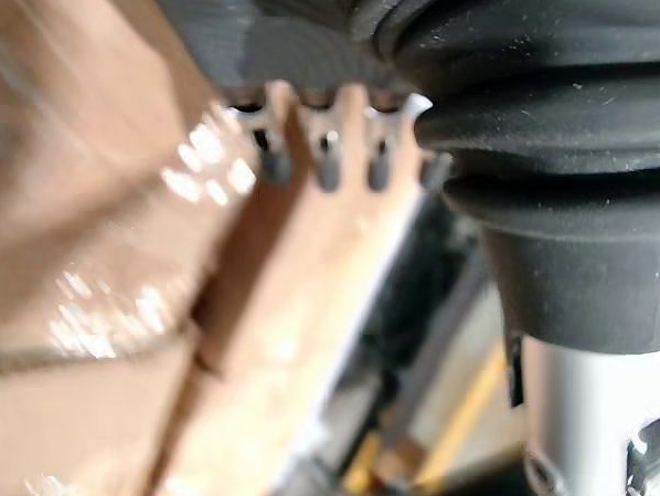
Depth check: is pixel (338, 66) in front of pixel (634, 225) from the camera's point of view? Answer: No
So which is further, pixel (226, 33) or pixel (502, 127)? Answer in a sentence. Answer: Of the pair pixel (226, 33) and pixel (502, 127), the one farther out is pixel (226, 33).
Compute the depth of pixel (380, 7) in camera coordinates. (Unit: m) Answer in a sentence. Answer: The camera's distance to pixel (380, 7) comes out to 0.063 metres.
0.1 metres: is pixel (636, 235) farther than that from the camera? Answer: No
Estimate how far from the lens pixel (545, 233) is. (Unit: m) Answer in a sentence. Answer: Relative to the camera, pixel (545, 233) sits at a depth of 0.062 metres.
